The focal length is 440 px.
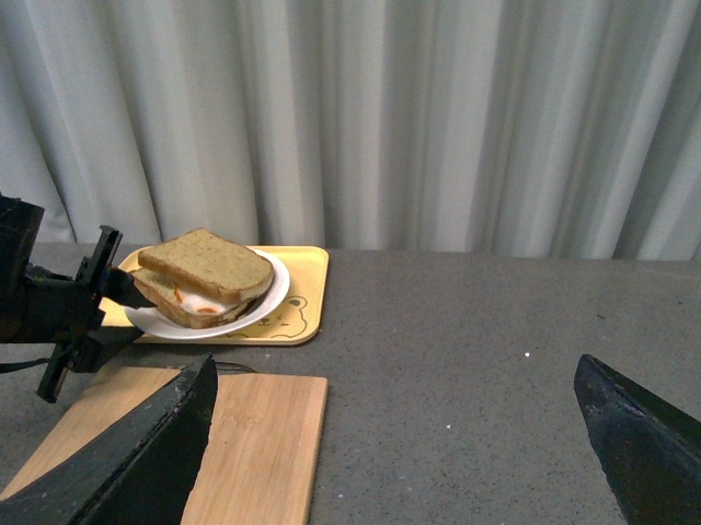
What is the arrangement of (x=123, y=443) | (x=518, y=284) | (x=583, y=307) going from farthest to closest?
(x=518, y=284), (x=583, y=307), (x=123, y=443)

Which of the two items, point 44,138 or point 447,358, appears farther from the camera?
point 44,138

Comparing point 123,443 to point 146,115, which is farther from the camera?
point 146,115

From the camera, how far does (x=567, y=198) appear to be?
27.06 inches

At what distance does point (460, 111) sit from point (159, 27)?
411mm

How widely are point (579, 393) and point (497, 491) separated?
12.08 inches

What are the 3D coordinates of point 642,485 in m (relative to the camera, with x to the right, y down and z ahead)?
(0.054, 0.040, 0.079)

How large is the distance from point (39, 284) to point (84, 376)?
0.546ft

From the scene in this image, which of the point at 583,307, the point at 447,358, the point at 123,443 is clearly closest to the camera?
the point at 123,443

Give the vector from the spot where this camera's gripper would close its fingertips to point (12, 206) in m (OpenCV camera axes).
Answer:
(-0.242, -0.065, 0.199)

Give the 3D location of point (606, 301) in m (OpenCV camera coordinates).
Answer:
(0.347, 0.046, 0.588)

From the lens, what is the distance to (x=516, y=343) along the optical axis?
511 mm

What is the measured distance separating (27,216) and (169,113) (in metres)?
0.356

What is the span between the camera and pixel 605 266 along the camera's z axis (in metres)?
0.667

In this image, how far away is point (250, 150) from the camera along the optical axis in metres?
0.678

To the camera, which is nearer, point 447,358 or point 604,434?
point 604,434

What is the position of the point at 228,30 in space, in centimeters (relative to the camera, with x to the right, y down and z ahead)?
(-16.2, -31.5, 57.3)

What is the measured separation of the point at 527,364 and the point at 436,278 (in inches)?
7.80

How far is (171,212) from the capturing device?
2.336ft

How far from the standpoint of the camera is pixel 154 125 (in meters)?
0.635

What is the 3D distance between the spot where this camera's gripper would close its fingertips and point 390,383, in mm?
373

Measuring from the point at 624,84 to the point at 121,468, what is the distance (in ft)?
2.388

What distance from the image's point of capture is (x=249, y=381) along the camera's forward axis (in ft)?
1.462

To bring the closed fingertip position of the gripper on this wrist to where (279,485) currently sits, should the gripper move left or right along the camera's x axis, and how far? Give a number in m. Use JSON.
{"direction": "left", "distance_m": 0.063}

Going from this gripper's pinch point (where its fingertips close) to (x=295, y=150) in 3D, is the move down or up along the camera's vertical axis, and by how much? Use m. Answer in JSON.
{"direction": "up", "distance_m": 0.195}

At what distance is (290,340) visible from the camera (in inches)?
19.96

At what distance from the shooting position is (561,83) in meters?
0.582
